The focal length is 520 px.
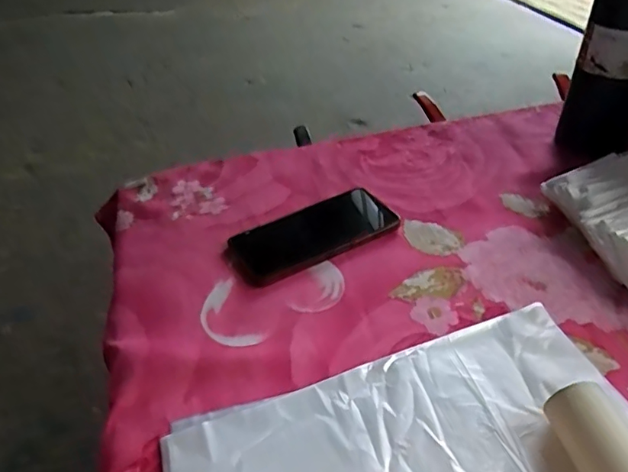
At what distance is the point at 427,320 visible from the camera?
1.424ft

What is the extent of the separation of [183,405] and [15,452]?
797 millimetres

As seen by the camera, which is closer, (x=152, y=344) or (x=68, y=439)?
(x=152, y=344)

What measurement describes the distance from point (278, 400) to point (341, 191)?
0.263 m

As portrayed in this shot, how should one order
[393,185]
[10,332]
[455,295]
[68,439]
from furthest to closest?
[10,332] → [68,439] → [393,185] → [455,295]

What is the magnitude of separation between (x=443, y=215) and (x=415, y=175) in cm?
7.9

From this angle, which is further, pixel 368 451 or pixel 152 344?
pixel 152 344

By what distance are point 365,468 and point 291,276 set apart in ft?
0.643

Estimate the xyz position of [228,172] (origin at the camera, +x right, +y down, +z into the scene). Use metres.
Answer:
(-0.102, -0.075, 0.618)

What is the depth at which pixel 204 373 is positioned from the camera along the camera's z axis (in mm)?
406

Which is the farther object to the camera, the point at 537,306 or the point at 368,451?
the point at 537,306

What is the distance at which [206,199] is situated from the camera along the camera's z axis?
1.914ft

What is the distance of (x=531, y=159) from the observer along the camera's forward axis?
0.611m

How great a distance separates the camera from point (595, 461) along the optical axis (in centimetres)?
30.1

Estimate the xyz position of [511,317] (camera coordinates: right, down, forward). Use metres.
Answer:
(0.158, 0.065, 0.418)

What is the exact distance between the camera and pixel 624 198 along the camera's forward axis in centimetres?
49.1

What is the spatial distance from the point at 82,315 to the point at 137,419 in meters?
0.968

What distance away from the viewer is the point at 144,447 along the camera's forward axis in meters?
0.365

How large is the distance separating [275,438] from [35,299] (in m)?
1.149

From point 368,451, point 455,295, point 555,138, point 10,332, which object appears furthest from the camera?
point 10,332

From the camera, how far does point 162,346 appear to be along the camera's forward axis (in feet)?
1.392

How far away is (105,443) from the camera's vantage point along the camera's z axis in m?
0.378

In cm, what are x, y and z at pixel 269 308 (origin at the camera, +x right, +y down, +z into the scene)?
(-3.9, 6.3, 45.3)
